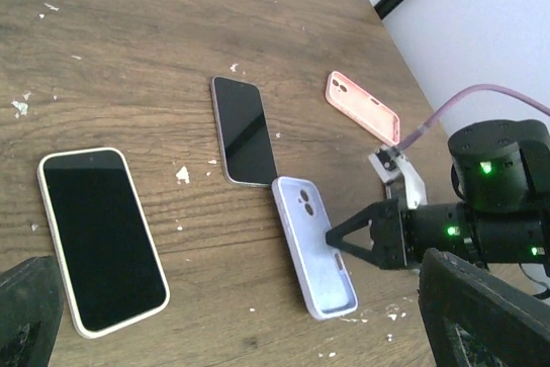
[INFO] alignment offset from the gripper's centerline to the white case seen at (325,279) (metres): right 0.091, down 0.243
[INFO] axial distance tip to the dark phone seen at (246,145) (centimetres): 35.1
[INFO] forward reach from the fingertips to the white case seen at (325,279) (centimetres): 24.2
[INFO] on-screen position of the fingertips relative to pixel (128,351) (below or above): above
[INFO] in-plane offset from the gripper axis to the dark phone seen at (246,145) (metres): right 0.009, down 0.139
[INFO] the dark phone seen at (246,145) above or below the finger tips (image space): above
